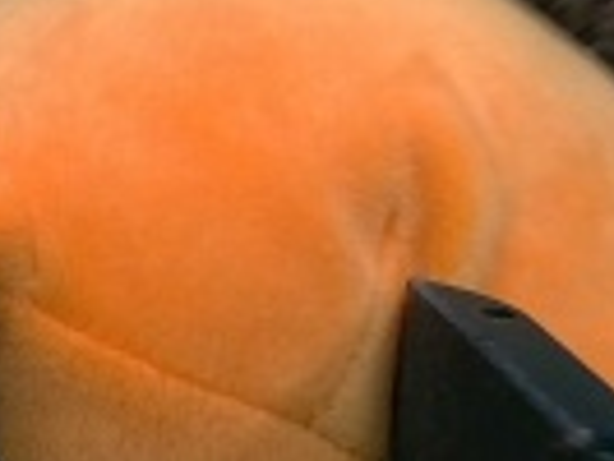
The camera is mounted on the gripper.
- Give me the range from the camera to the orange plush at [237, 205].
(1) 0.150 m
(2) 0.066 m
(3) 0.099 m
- 3
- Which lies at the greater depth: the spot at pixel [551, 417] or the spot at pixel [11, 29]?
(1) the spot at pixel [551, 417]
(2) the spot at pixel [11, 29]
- 2
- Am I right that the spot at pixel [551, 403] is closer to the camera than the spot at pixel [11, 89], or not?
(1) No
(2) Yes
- 2
